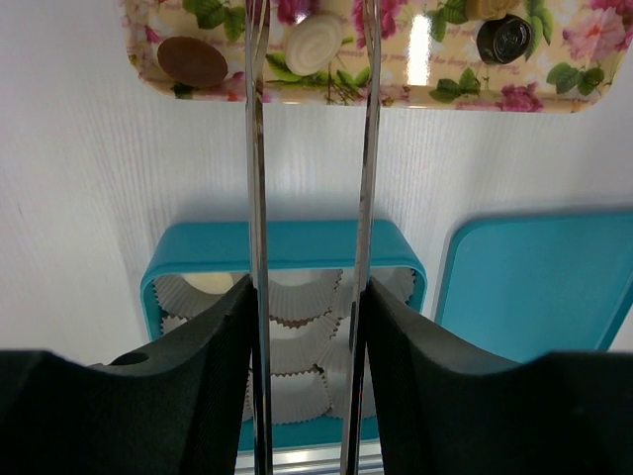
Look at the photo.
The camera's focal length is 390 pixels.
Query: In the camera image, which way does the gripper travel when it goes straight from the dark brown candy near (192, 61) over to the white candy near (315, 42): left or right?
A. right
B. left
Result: A.
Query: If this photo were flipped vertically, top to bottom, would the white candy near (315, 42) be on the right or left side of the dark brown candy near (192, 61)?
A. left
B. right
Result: B.
